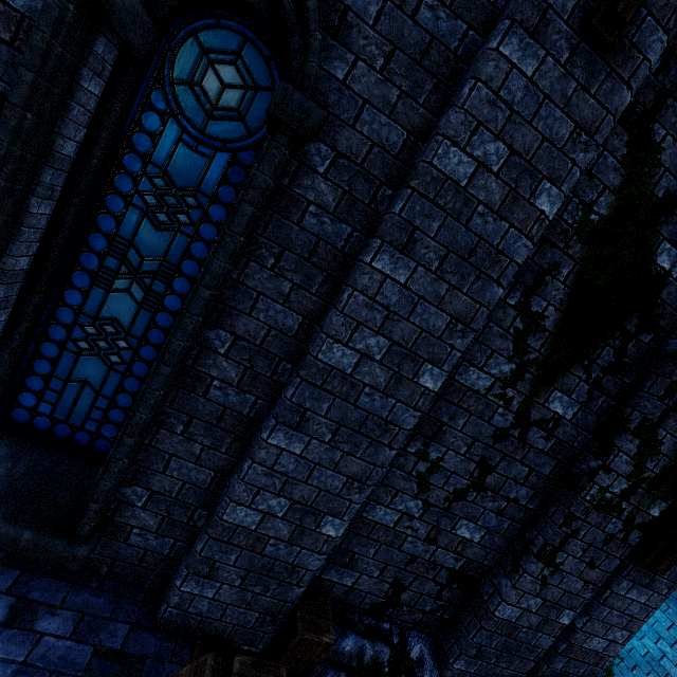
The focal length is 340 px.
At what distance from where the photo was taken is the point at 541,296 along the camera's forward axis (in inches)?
113

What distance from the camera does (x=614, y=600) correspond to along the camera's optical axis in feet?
11.7

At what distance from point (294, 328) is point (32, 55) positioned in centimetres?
206

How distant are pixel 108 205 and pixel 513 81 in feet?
9.75

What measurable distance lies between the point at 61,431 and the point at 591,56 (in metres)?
4.91

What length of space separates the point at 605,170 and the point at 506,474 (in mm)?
2759

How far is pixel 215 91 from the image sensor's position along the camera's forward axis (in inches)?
99.3

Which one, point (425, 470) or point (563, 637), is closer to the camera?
point (425, 470)

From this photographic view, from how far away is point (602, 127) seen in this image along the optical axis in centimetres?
228

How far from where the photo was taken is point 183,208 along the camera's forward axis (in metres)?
2.69

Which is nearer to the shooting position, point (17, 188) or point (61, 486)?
point (17, 188)

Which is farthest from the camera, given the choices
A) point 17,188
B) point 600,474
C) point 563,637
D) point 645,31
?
point 563,637

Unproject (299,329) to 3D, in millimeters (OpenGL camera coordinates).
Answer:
(-299, 70, -2625)

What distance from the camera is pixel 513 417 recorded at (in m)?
3.14

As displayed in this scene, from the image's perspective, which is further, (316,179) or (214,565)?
(214,565)

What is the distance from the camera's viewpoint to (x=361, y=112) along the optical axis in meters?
2.30

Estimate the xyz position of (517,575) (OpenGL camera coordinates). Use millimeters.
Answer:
(1763, -2335, -3328)

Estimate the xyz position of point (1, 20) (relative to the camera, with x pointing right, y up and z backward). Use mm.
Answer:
(-1907, 1799, -1916)

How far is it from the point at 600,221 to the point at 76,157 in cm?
397

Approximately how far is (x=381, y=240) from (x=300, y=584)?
9.54 feet

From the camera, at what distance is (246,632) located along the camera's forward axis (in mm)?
2959

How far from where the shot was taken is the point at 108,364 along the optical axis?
2914 millimetres

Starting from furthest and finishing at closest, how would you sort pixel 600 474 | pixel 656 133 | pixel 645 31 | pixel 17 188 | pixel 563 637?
pixel 563 637
pixel 600 474
pixel 656 133
pixel 645 31
pixel 17 188
